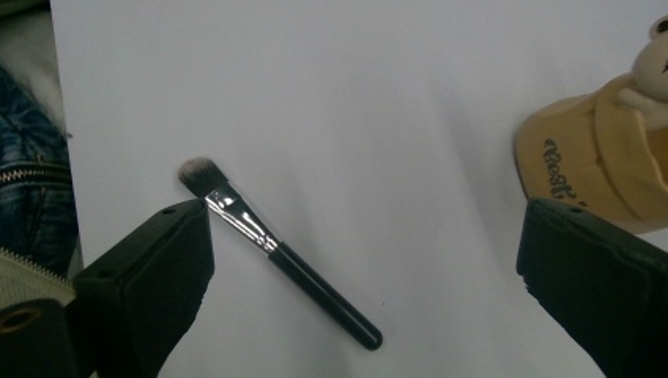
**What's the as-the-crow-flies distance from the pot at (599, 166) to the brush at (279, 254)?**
161 millimetres

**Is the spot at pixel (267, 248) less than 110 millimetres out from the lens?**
No

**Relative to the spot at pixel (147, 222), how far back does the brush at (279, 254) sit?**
104 millimetres

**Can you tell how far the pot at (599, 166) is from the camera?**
158 millimetres

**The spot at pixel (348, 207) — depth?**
198 millimetres

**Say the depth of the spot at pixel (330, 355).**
179 millimetres

